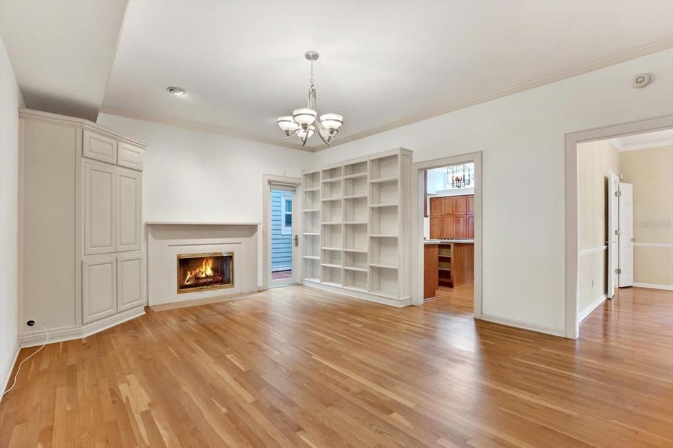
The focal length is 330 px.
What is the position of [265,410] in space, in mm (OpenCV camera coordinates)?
(-485, 1268, 2230)

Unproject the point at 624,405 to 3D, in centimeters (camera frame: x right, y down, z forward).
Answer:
(202, 127, 229)

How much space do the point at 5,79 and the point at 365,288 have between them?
5.17 metres

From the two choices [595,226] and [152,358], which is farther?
[595,226]

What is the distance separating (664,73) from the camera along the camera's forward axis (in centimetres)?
315

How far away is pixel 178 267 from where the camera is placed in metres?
5.49

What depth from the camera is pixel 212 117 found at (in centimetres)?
542

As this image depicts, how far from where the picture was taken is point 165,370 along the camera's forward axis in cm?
284

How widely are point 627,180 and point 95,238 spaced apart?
972 centimetres

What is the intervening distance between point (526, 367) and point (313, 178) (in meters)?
5.41

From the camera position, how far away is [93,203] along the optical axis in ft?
12.9

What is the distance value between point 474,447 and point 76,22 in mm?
3916

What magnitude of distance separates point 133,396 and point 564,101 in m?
5.07

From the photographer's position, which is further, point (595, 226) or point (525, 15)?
point (595, 226)

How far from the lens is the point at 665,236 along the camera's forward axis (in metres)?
6.62

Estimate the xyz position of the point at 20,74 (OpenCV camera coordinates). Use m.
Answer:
(-3.09, -1.47, 3.21)

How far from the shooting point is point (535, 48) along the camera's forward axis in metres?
3.29

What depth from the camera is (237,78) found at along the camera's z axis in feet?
13.0

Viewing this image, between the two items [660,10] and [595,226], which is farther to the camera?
[595,226]

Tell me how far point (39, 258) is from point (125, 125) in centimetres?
244

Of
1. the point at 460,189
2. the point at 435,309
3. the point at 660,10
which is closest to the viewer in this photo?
the point at 660,10

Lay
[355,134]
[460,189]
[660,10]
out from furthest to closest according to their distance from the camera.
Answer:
[460,189] > [355,134] > [660,10]

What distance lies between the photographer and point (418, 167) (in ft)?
17.3
